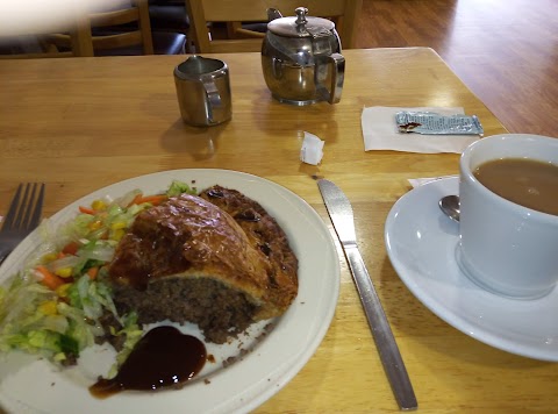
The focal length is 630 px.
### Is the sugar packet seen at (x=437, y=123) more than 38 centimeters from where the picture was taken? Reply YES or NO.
YES

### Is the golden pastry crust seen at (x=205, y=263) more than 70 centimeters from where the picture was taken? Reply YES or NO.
NO

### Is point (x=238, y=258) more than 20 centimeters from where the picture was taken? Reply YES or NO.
YES

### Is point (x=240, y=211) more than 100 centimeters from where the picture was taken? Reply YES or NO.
NO

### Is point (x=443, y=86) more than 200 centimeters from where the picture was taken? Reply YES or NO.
NO

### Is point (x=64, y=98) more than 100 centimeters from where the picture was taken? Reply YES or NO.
NO

